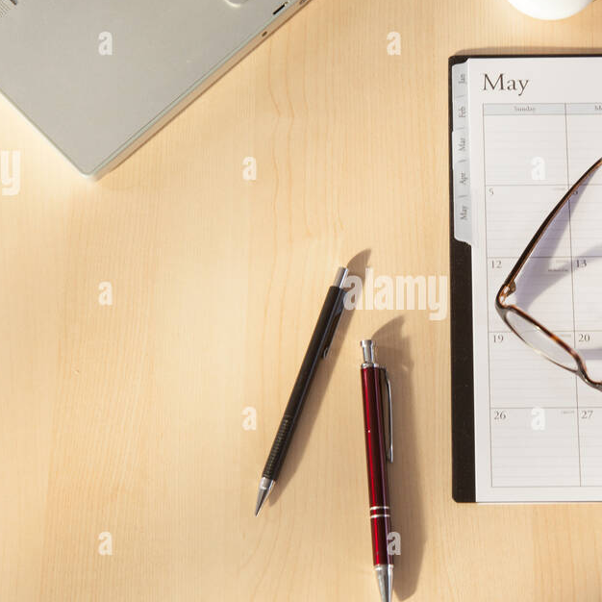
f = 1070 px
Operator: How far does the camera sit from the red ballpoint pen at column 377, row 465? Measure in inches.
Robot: 23.1 inches
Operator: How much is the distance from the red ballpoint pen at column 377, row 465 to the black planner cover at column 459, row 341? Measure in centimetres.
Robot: 8.7 centimetres
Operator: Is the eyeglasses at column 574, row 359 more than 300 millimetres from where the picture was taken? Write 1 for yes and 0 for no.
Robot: 1
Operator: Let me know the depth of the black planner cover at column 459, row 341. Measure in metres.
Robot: 0.613 metres
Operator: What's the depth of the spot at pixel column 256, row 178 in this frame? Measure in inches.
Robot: 25.1 inches
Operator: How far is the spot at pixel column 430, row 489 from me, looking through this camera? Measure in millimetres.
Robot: 598 millimetres
